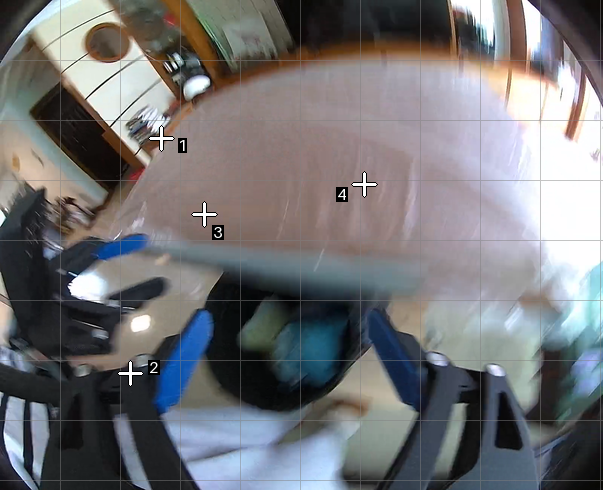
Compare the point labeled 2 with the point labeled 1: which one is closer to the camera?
The point labeled 2
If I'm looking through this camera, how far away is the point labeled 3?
0.262 meters
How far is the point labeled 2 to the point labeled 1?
1.993 meters
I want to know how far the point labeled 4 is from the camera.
0.207 meters
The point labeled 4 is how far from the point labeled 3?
0.182 meters
